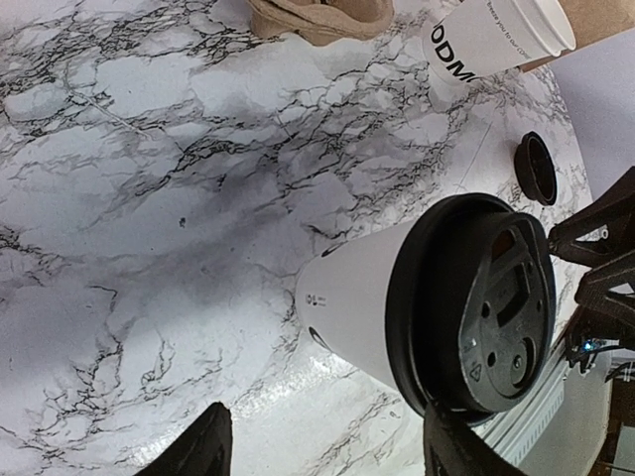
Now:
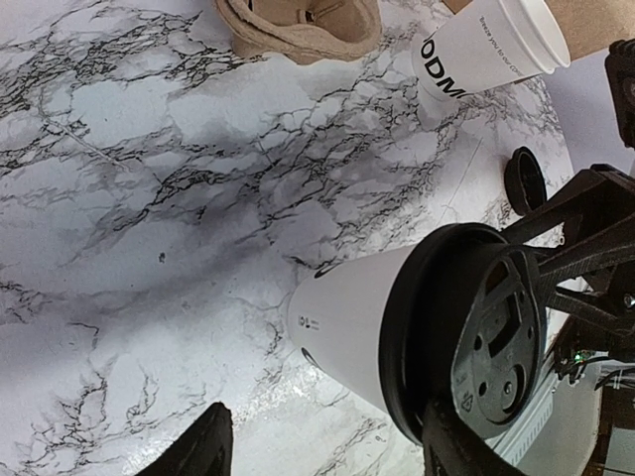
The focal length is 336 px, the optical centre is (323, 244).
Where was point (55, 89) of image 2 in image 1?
[80, 63]
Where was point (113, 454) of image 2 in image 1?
[126, 422]
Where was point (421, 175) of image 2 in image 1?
[433, 153]
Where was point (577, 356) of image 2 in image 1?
[588, 345]
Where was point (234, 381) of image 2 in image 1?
[251, 348]
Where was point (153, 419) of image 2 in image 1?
[168, 386]
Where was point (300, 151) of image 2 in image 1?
[316, 125]
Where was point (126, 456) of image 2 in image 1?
[139, 425]
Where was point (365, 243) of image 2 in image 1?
[380, 216]
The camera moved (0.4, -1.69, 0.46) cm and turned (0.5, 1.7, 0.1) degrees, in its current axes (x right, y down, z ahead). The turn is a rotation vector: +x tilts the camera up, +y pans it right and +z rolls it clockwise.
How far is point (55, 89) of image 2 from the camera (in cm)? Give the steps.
Match in image 1: (80, 63)
Lens distortion: too large to triangulate
Estimated depth ≈ 13.1 cm
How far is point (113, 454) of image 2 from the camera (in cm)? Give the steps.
Match in image 1: (126, 422)
Lens distortion: too large to triangulate
Estimated depth ≈ 13.2 cm
